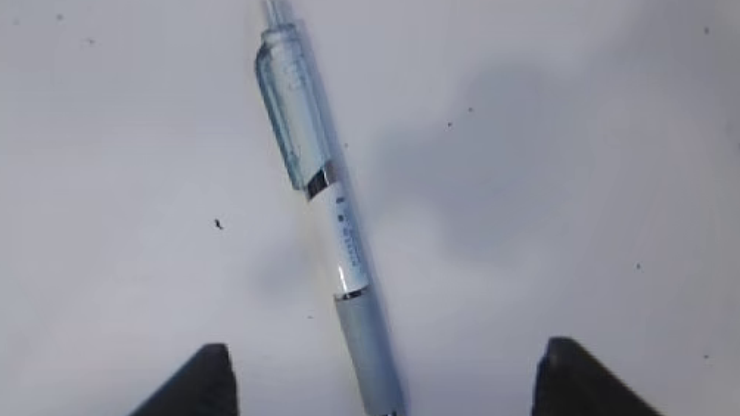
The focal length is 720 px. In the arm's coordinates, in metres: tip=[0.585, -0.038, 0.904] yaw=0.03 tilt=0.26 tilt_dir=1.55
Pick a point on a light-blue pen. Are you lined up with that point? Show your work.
Light-blue pen: at (326, 202)
Where the gripper would land: (370, 230)
Gap right in the picture ≈ -0.014 m
Gap up in the picture ≈ 0.010 m
Picture right, in the arm's axes = (cos(yaw), sin(yaw)) = (cos(0.03), sin(0.03)) = (1.000, 0.030)
Picture up, in the arm's axes = (-sin(yaw), cos(yaw)) = (-0.030, 1.000)
Move = gap right × picture right + gap up × picture up = -0.014 × (1.000, 0.030) + 0.010 × (-0.030, 1.000) = (-0.014, 0.010) m
Goal = tip + move = (0.585, -0.038) + (-0.014, 0.010) = (0.571, -0.028) m
Distance to move = √((-0.014)² + 0.010²) = 0.017 m
Lined up (within 0.02 m)? 0.017 < 0.02, so yes
